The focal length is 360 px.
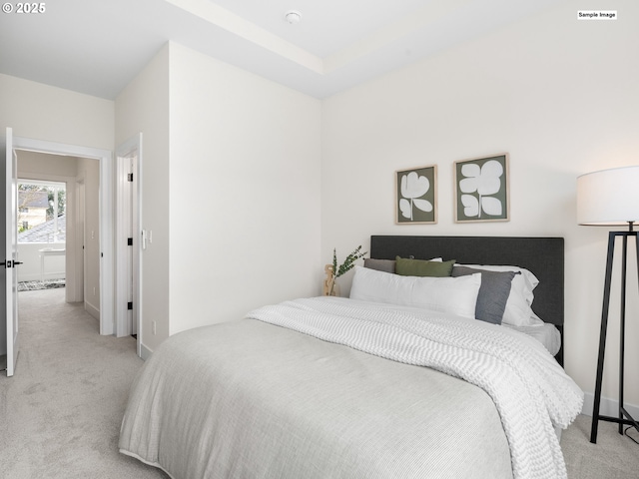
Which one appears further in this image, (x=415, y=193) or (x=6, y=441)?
(x=415, y=193)

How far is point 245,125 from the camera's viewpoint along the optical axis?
138 inches

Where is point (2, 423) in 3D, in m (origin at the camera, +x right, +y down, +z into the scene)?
(-1.98, 1.15, 2.24)

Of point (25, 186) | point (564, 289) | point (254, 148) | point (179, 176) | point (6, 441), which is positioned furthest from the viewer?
point (25, 186)

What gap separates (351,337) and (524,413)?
2.54 ft

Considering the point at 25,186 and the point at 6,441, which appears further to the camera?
the point at 25,186

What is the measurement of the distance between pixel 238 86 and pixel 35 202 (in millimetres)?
8198

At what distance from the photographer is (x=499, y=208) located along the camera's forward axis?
280 cm

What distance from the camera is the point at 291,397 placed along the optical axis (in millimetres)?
1246

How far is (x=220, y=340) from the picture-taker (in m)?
1.83

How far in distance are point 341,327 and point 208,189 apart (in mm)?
1963

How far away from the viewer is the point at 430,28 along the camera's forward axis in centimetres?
279

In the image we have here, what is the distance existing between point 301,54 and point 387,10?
928 millimetres

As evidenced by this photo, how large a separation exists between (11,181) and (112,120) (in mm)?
1414

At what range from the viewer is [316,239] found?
4254mm

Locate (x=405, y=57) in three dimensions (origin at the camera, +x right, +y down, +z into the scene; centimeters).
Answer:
(78, -165, 324)

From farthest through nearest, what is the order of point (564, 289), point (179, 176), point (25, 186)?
point (25, 186) > point (179, 176) > point (564, 289)

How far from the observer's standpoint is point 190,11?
2572mm

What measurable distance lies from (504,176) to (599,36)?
102cm

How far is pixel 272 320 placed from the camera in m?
2.18

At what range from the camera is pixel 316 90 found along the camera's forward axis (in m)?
3.98

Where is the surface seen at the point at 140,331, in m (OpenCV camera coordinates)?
(-1.73, 0.89, 3.46)

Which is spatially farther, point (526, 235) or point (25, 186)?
point (25, 186)
